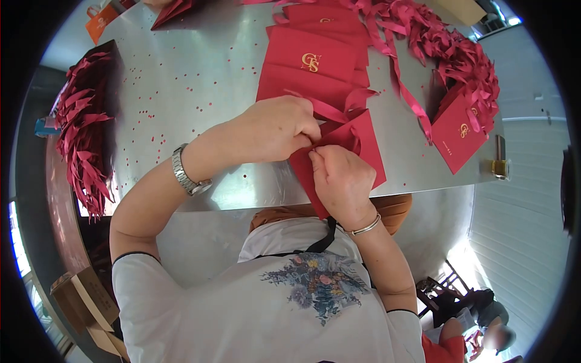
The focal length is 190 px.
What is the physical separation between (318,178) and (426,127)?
0.265 m

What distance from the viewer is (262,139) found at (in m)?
0.174

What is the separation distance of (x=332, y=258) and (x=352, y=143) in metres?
0.205

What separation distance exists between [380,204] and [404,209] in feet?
0.382

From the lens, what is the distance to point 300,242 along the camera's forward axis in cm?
36.1

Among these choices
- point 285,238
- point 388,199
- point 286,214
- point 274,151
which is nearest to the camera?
point 274,151

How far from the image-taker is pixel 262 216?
0.458 meters

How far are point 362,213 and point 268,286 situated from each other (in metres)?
0.158

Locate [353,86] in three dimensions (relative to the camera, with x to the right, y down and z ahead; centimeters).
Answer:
(9.5, -16.4, 24.8)

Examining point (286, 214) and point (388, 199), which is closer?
point (286, 214)

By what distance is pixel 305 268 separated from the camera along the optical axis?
0.909ft

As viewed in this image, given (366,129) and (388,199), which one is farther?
(388,199)

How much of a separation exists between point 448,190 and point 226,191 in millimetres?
1479

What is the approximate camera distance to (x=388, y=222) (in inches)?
19.67

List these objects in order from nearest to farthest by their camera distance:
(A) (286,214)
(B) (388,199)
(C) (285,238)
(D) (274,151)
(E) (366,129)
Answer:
(D) (274,151) < (E) (366,129) < (C) (285,238) < (A) (286,214) < (B) (388,199)

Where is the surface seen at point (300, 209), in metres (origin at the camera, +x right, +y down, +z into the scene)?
(0.018, 0.044, 0.447)

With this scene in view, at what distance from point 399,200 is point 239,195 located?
0.470 meters

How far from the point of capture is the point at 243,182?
0.291 metres

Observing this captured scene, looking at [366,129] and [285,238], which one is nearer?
[366,129]

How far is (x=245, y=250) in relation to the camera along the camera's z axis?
403 millimetres

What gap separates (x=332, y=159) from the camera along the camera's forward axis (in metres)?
0.213

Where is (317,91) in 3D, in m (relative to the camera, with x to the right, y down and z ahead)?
(0.036, -0.149, 0.247)

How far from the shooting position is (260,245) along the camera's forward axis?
38.4 centimetres
